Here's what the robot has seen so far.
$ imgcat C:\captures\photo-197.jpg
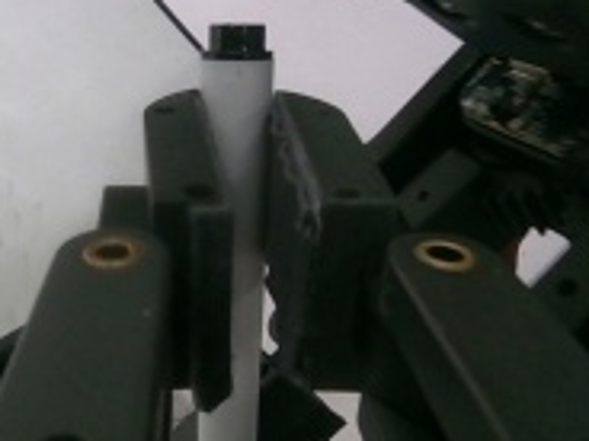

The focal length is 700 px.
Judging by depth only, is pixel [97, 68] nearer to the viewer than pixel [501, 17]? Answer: Nope
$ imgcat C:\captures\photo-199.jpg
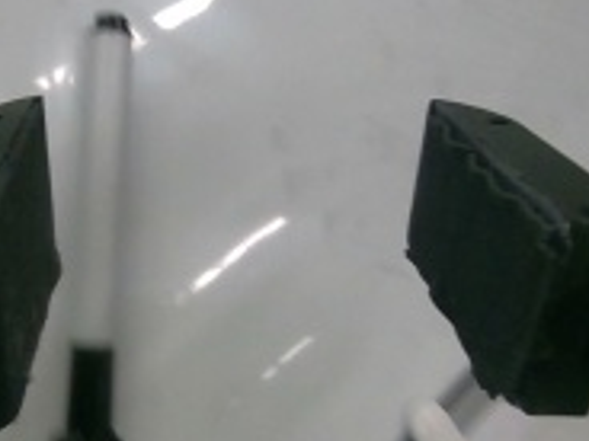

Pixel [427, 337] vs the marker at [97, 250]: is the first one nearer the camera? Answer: Nope
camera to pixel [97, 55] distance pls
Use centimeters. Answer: 16.3 cm
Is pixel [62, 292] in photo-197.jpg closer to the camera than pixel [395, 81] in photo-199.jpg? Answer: Yep
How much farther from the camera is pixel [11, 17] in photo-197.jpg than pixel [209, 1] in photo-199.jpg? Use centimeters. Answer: 4.1 cm
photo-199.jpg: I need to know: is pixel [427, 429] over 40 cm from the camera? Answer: Nope
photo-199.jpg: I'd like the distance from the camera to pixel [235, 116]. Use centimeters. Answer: 18.1 cm
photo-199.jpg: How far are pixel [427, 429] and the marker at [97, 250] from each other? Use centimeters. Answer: 10.4 cm
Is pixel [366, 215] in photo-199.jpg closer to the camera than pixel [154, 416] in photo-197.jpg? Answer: Nope
